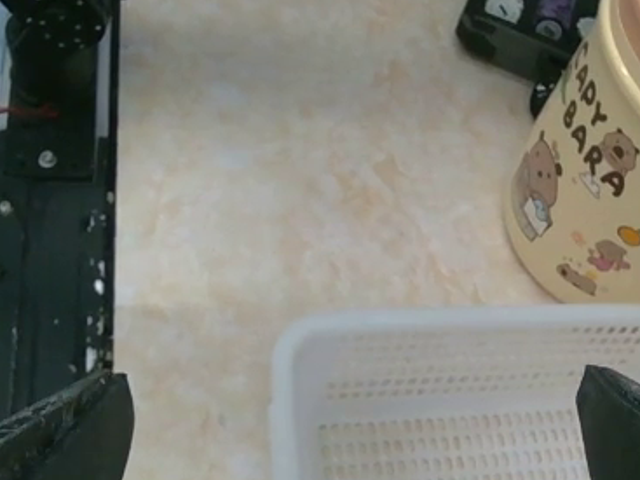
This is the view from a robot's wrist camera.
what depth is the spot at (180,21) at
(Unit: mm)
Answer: Approx. 762 mm.
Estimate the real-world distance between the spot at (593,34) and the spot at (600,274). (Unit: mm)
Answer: Approx. 189 mm.
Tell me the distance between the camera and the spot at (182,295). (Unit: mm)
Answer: Approx. 610 mm.
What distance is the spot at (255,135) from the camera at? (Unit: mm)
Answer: Approx. 706 mm.
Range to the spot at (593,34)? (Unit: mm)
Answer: Approx. 539 mm.
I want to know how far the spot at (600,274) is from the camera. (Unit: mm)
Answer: Approx. 599 mm.
